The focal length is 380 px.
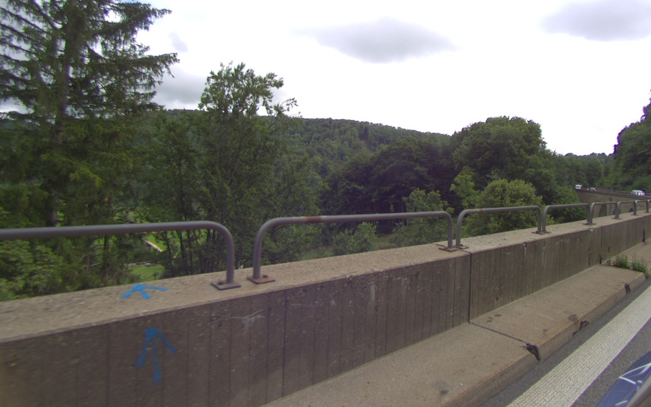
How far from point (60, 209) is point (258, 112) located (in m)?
11.2

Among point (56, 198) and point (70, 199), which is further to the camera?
point (56, 198)

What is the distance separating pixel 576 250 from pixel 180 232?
20.0 m

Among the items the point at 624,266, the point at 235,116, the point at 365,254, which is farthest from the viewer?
the point at 365,254

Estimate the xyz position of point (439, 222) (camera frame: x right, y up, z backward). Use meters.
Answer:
(11.45, -1.85, -38.29)

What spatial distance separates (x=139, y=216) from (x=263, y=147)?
301 inches

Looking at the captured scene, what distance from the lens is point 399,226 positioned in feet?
138

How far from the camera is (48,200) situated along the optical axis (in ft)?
43.6

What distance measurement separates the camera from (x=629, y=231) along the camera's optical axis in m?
8.76

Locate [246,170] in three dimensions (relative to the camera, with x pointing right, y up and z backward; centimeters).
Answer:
(-449, 184, -2159)

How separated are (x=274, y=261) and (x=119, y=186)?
30.3ft

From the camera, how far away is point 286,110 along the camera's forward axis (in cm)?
2192

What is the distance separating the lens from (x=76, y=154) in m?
15.0

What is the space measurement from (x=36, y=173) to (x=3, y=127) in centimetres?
233

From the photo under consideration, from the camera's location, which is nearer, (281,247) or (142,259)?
(142,259)

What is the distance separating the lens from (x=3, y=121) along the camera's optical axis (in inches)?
545

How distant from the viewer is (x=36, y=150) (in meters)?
13.6

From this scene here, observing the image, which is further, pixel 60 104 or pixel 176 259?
pixel 176 259

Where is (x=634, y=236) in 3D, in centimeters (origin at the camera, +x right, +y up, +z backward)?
(756, -78, -930)

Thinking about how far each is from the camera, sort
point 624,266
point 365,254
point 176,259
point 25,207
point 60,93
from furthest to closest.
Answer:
point 365,254, point 176,259, point 60,93, point 25,207, point 624,266

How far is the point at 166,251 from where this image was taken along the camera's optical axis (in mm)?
19435

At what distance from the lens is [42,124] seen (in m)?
15.6

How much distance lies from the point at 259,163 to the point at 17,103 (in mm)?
10701
